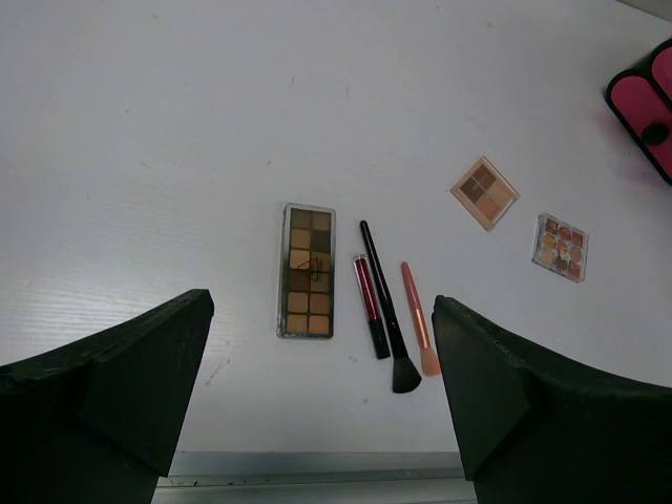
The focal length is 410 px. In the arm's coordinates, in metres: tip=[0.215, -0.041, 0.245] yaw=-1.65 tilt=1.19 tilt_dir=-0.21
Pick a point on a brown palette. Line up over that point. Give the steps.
Brown palette: pixel (307, 270)
Where the gripper would land: (246, 347)
Offset right in the picture ≈ 0.052 m
Offset up in the picture ≈ 0.072 m
Picture right, in the arm's axes = (cos(yaw), sin(yaw)) = (cos(-1.65), sin(-1.65)) = (-0.079, -0.997)
Picture up, in the arm's axes = (-sin(yaw), cos(yaw)) = (0.997, -0.079)
Move = offset right * picture right + offset up * picture up = 0.052 * (-0.079, -0.997) + 0.072 * (0.997, -0.079) = (0.068, -0.058) m
New position = tip + move = (0.215, -0.041) + (0.068, -0.058) = (0.283, -0.099) m
Length of the move = sqrt(0.068^2 + (-0.058)^2) = 0.089 m
Lined up to begin with (within 0.02 m)? 0.089 >= 0.02, so no
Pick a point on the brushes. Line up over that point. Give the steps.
Brushes: pixel (386, 310)
Where the gripper would land: (246, 347)
Offset right in the picture ≈ 0.134 m
Offset up in the picture ≈ 0.039 m
Picture right, in the arm's axes = (cos(yaw), sin(yaw)) = (cos(-1.65), sin(-1.65)) = (-0.079, -0.997)
Picture up, in the arm's axes = (-sin(yaw), cos(yaw)) = (0.997, -0.079)
Move = offset right * picture right + offset up * picture up = 0.134 * (-0.079, -0.997) + 0.039 * (0.997, -0.079) = (0.028, -0.137) m
New position = tip + move = (0.215, -0.041) + (0.028, -0.137) = (0.243, -0.178) m
Length of the move = sqrt(0.028^2 + (-0.137)^2) = 0.140 m
Lined up to begin with (within 0.02 m)? 0.140 >= 0.02, so no
